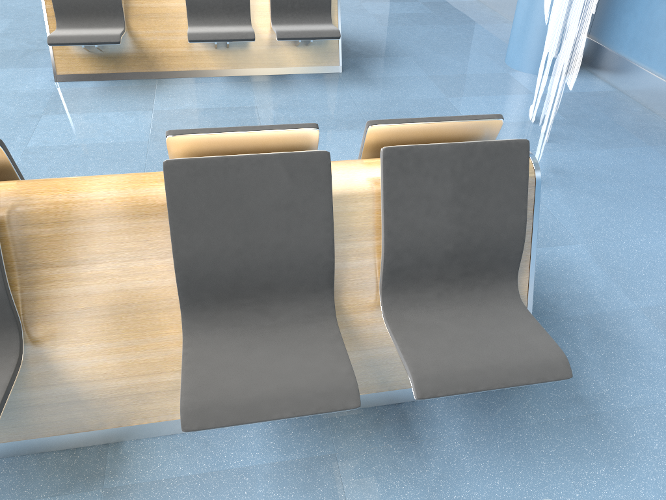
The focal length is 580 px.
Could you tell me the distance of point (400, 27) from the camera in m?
6.05

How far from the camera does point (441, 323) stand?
6.19 feet

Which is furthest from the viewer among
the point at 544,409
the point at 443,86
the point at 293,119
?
the point at 443,86

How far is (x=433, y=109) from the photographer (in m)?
4.31

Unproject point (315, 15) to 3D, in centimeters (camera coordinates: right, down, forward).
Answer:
(-14, -190, 468)

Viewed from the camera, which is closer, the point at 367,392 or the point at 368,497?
the point at 368,497

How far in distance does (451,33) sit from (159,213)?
4.99 metres

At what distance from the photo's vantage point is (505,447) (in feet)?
6.44

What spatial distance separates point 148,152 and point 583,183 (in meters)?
2.66

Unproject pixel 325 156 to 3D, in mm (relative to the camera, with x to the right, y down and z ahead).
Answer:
(-23, -281, 1735)

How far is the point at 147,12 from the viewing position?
4.47 m

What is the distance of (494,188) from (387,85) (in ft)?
9.91

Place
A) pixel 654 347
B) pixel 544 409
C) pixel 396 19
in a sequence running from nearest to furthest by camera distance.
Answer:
pixel 544 409
pixel 654 347
pixel 396 19

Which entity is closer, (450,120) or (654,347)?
(450,120)

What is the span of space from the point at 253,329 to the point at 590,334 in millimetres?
1458

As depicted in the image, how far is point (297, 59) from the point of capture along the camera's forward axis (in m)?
4.78

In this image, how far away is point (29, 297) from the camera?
174cm

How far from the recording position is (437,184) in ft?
5.98

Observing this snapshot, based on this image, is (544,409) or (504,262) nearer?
(504,262)

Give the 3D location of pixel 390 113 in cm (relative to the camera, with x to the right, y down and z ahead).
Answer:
(42, -100, 422)

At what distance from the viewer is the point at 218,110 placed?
4.15 m

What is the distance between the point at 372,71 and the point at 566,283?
9.45 ft

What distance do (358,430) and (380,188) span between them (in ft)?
2.75
